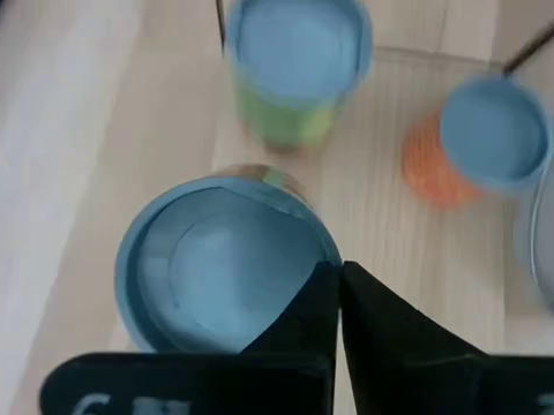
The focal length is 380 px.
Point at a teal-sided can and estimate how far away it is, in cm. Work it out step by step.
Location: (299, 40)
Edges: (233, 73), (364, 73)
Apparent span = 364 - 233 = 131 px
Physical span ~ 5.9 cm
Depth = focal length * physical span / apparent span = 380 * 5.9 / 131 = 17.1 cm
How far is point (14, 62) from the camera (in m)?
0.262
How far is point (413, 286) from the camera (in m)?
0.235
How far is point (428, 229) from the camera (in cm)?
24.4
